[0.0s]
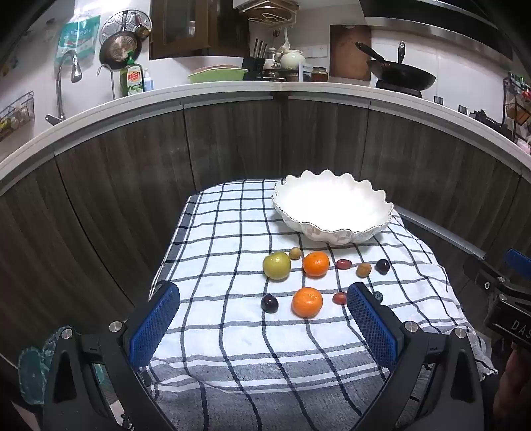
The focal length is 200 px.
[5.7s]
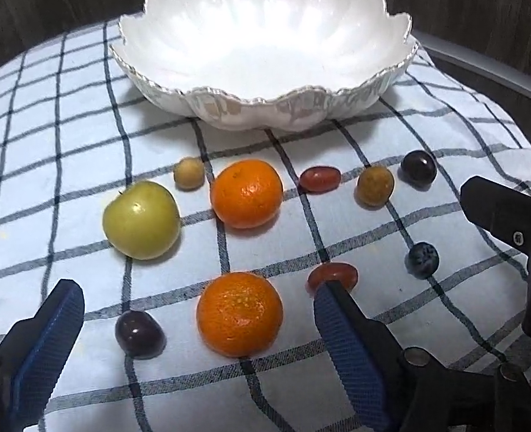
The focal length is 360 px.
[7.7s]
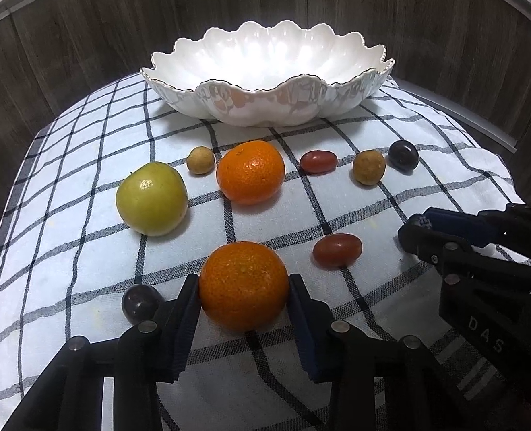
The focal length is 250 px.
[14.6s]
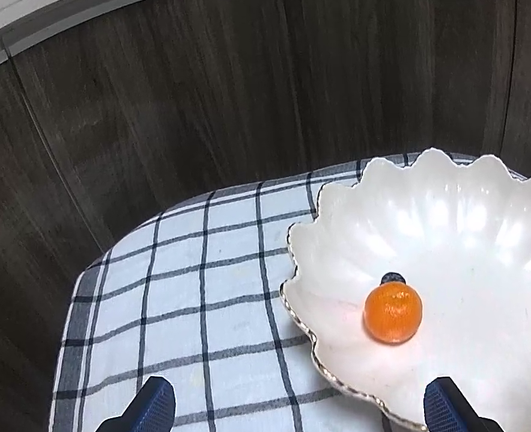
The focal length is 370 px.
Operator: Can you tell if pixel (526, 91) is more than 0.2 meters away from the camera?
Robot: yep
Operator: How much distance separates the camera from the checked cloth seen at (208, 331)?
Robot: 0.306 meters
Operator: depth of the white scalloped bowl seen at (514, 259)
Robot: 0.290 meters
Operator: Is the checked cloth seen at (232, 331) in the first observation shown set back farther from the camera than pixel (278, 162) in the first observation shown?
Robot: nope
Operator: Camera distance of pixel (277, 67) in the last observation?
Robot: 0.634 meters
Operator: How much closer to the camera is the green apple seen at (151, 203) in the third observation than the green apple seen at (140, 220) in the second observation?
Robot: 0.063 meters
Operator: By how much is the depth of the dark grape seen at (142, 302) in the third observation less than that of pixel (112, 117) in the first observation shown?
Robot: 0.255 meters
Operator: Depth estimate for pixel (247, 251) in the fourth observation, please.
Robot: 0.378 meters
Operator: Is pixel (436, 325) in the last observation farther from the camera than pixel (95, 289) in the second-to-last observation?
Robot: yep
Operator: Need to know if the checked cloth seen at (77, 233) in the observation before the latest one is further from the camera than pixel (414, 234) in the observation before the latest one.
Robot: yep
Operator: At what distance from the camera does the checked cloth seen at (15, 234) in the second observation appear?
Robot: 0.227 meters
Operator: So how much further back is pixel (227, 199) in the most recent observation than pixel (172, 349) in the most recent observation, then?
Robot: 0.163 meters
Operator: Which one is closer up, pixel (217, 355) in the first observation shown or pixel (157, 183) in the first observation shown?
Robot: pixel (217, 355) in the first observation shown
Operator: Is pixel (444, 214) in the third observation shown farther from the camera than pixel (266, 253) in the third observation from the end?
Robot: nope
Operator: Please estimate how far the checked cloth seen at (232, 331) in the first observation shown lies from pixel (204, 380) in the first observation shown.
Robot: 0.085 meters
